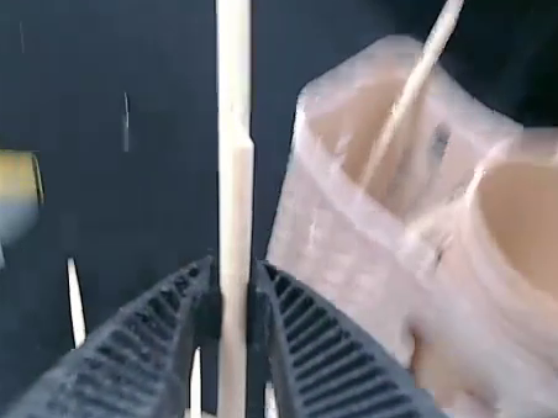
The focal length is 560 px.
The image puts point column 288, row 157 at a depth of 39 centimeters.
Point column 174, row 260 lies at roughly 34 centimeters from the camera.
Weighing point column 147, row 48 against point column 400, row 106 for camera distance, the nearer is point column 400, row 106.
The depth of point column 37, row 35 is 41 centimeters.
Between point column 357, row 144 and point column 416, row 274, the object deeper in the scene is point column 357, row 144.
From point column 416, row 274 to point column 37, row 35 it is 34 centimeters.
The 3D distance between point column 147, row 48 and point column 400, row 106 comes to 23 centimeters.
